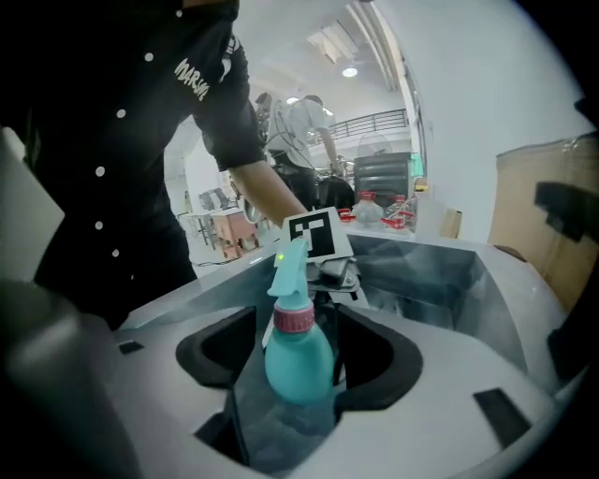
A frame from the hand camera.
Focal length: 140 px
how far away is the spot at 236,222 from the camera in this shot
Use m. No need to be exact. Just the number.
1.84
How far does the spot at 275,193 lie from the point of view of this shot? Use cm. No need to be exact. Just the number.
30
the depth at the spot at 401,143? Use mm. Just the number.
3789
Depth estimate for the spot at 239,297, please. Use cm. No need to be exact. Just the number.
21
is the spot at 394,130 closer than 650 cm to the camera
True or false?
true
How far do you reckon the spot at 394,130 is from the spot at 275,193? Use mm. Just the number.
6230
